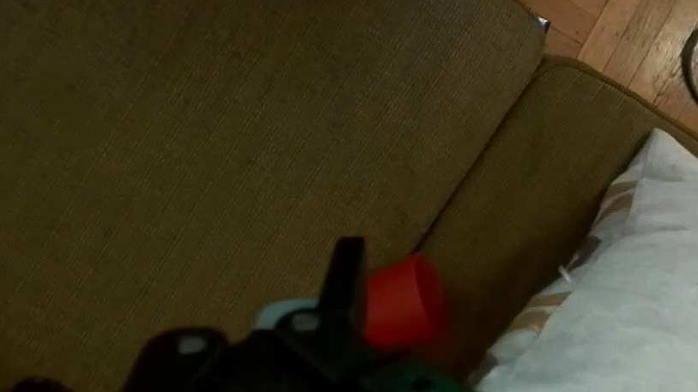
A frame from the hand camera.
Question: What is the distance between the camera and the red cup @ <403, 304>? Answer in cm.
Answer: 54.5 cm

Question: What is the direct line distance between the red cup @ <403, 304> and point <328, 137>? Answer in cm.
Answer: 17.0 cm

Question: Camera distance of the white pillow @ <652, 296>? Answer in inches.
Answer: 17.1 in

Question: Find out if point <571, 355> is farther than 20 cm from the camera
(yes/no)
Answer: yes

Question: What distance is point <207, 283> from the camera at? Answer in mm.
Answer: 607 mm

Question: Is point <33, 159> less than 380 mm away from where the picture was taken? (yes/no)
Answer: no

